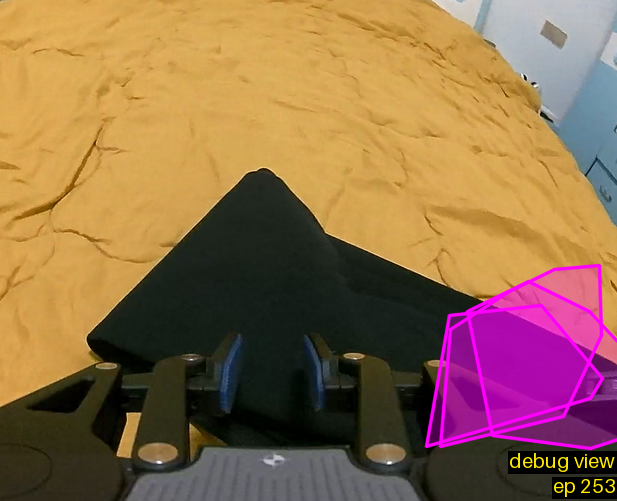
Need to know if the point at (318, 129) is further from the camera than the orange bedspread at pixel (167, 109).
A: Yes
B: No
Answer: A
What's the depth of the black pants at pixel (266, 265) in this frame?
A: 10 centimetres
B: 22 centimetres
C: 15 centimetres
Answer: B
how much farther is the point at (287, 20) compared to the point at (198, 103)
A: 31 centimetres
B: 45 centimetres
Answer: B
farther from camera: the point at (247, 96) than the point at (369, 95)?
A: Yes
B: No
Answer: B
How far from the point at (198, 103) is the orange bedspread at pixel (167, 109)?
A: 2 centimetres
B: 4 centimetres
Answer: B
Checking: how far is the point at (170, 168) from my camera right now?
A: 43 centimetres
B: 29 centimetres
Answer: B
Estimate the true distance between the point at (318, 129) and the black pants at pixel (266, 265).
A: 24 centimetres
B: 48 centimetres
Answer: A
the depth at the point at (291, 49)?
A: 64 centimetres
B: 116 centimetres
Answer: A
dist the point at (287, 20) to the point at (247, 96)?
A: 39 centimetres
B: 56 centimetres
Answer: B
